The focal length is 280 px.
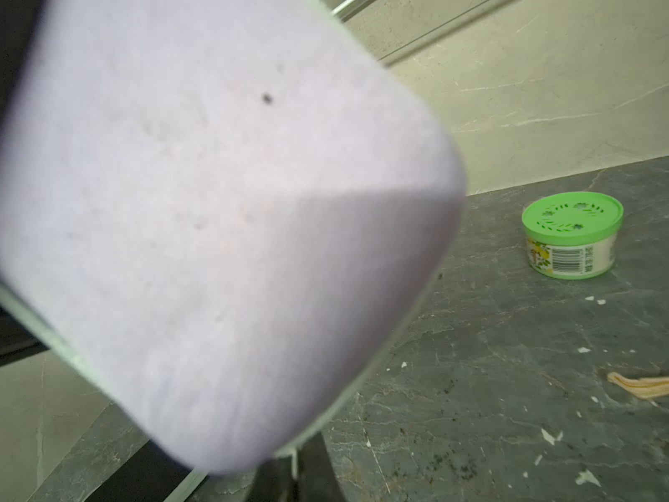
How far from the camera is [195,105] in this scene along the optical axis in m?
0.040

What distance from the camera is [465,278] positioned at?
0.349 m

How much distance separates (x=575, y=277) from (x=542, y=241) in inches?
1.71

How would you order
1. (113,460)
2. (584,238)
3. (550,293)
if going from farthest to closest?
(113,460), (550,293), (584,238)

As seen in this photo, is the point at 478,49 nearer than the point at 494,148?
Yes

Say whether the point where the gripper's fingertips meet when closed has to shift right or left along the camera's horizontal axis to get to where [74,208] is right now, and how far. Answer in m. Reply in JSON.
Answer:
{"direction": "left", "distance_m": 0.030}

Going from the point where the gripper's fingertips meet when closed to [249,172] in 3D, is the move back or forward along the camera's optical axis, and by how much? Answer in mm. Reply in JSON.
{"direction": "back", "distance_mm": 54}

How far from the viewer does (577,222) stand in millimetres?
280

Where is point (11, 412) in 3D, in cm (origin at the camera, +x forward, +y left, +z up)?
(38.3, 51.5, -24.0)

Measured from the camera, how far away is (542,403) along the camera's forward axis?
0.760 feet

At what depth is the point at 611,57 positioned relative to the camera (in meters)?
0.353

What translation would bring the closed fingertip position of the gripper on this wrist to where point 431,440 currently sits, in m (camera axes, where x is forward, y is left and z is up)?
(0.142, -0.087, -0.091)

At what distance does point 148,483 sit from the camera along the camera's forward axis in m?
0.255

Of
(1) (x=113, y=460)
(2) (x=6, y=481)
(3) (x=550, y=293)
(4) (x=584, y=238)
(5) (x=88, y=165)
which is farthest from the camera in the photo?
(2) (x=6, y=481)

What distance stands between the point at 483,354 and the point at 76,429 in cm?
65.0

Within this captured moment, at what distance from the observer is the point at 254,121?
0.134ft

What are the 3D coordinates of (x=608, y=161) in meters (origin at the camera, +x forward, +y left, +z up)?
(0.403, -0.340, 0.105)

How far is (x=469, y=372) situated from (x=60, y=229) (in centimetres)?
29.7

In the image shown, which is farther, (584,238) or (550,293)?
(550,293)

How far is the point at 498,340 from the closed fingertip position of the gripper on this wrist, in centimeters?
24.6

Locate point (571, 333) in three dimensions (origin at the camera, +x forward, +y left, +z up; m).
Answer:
(0.262, -0.195, -0.064)

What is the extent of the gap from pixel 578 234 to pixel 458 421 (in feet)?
0.589

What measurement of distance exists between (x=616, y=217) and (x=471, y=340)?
149mm

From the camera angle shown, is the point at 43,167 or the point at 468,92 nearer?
the point at 43,167

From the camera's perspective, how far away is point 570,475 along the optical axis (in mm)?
198

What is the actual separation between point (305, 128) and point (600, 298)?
334 millimetres

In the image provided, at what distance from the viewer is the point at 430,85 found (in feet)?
1.370
